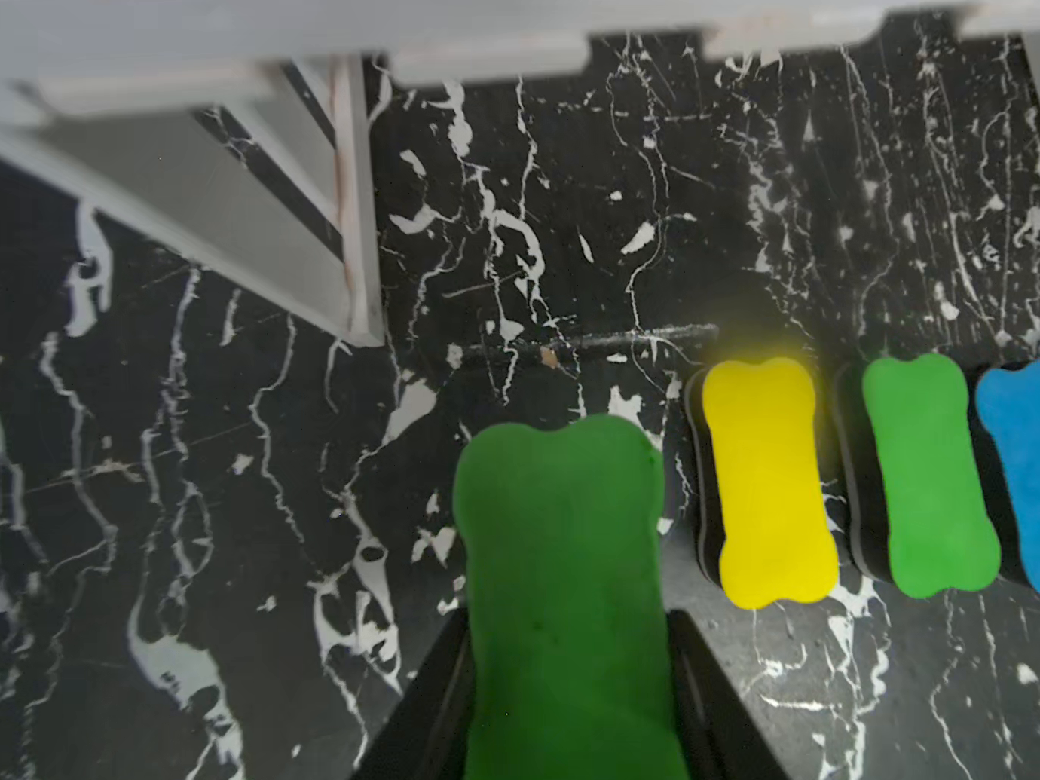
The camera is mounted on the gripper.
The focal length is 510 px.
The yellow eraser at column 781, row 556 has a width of 3.4 cm.
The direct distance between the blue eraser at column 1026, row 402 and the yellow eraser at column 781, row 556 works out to 10.1 cm.
